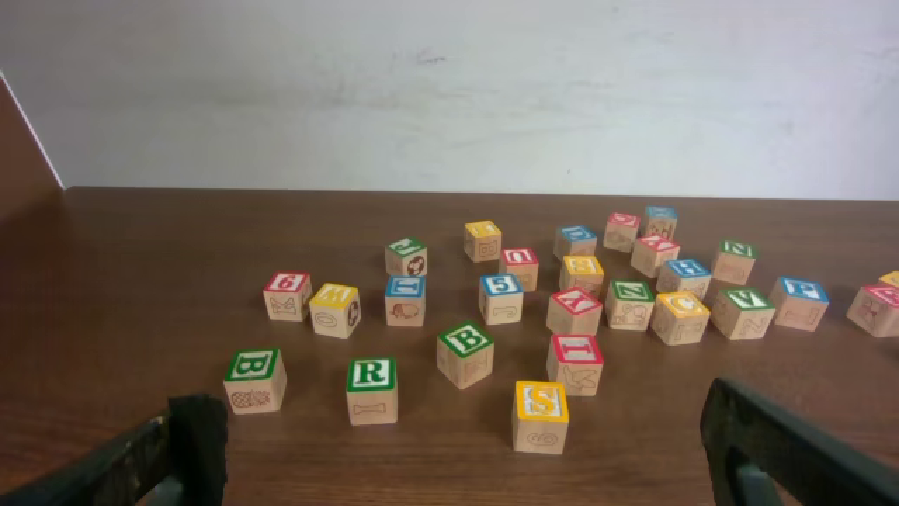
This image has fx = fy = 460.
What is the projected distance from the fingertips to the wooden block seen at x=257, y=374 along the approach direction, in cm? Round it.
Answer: 16 cm
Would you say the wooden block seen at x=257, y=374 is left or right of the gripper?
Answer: Left
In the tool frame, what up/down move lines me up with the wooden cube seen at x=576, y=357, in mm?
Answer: Down 127 mm
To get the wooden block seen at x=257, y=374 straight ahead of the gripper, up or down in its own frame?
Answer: Down
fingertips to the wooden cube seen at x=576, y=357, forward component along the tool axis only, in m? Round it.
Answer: 0.18 m
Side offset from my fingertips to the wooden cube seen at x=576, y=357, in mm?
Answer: Right 86 mm
